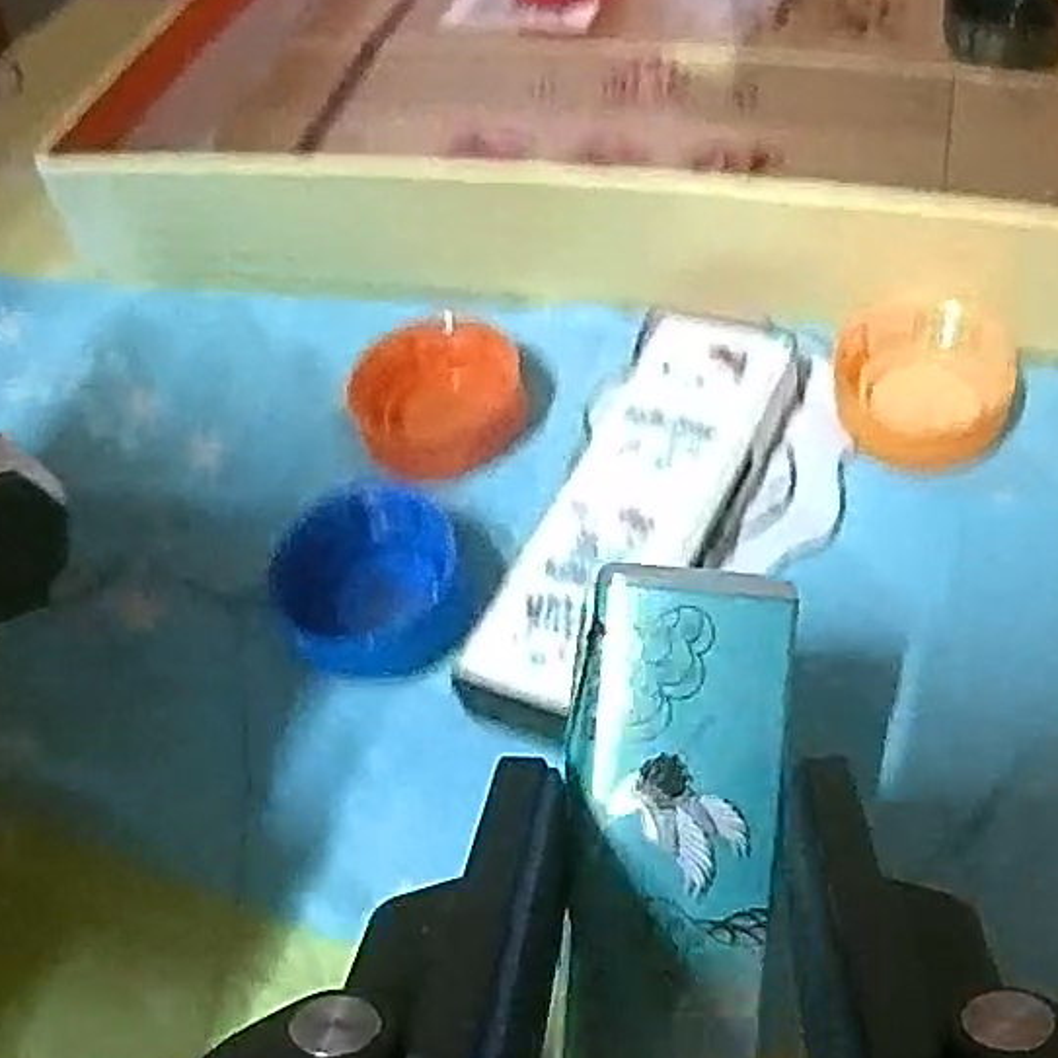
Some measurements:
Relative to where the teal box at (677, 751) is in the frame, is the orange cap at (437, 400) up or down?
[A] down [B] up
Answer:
[B] up
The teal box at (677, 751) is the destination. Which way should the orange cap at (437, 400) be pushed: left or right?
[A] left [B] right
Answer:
[B] right
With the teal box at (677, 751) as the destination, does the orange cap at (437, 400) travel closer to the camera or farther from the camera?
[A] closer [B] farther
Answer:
[A] closer
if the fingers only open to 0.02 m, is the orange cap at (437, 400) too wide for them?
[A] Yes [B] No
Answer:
[A] Yes
